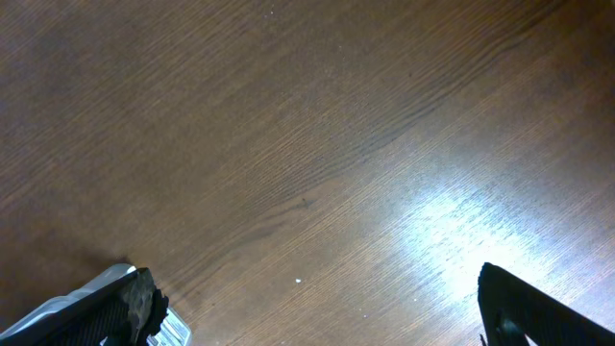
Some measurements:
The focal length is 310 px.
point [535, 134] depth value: 13.1 inches.
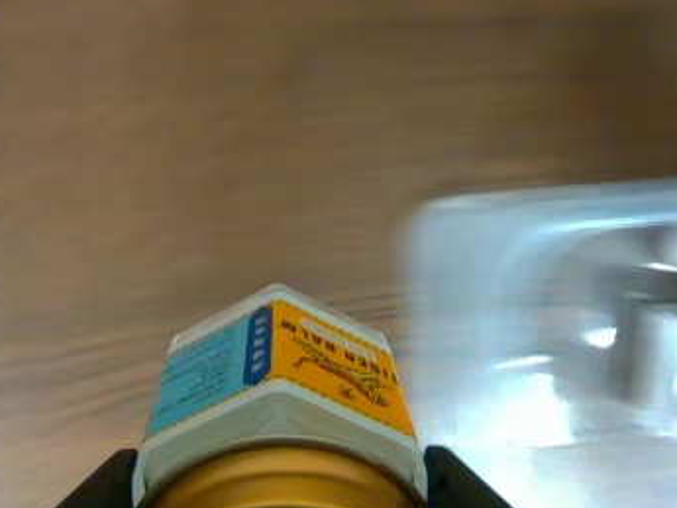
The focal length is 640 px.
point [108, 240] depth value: 9.0 inches.
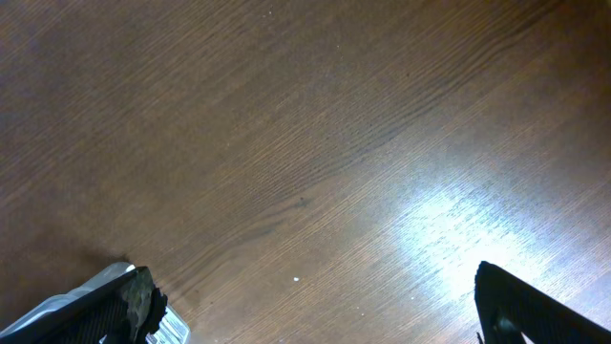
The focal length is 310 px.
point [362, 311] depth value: 13.4 inches.
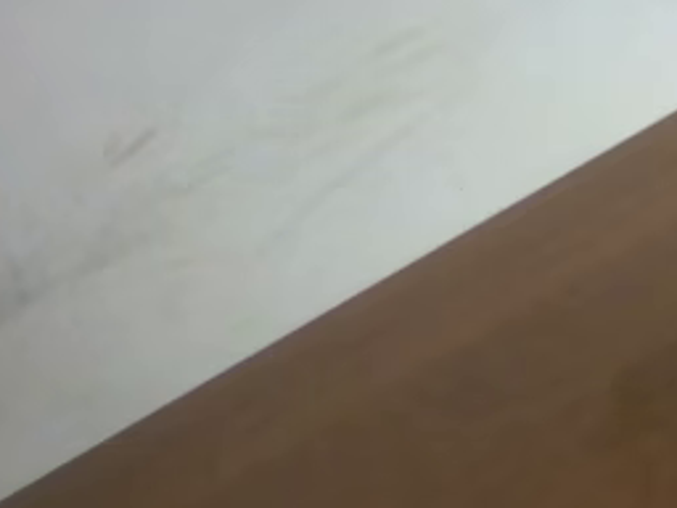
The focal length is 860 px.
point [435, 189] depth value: 24.6 inches.
